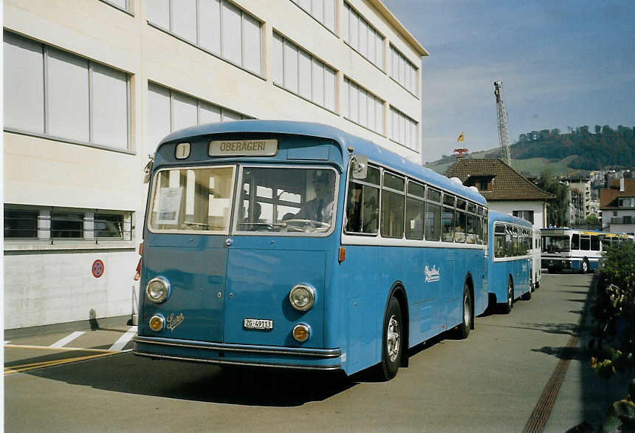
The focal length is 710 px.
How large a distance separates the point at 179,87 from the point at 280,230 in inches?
532

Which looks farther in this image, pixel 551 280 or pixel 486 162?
pixel 486 162

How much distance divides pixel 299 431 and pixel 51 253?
32.8 feet

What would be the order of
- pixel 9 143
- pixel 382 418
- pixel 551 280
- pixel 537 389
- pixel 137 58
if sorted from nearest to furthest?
pixel 382 418 < pixel 537 389 < pixel 9 143 < pixel 137 58 < pixel 551 280

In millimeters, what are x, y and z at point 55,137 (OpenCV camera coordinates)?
(-5738, -1740, 15500)

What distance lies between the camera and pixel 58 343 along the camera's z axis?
42.6 ft

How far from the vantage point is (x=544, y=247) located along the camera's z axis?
4528 centimetres

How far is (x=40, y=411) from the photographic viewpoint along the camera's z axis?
7.12 m

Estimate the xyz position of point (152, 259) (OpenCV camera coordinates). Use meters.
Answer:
(-1.81, 0.47, 7.74)

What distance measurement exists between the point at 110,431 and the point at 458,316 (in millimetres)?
8001

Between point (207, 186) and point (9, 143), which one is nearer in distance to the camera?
point (207, 186)

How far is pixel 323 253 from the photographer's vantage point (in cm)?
717

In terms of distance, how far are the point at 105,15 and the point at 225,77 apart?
19.8ft

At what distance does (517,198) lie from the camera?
237 feet

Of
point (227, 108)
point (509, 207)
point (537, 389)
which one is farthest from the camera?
point (509, 207)

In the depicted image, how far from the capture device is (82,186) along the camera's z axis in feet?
52.6

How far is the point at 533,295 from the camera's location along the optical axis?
87.4ft

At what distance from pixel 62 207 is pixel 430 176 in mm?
8538

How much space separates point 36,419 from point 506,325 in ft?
38.5

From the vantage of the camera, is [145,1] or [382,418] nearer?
[382,418]

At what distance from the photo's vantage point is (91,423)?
6574 mm

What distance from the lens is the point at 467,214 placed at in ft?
46.6

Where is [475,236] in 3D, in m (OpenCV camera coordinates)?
(3.37, 0.42, 15.05)
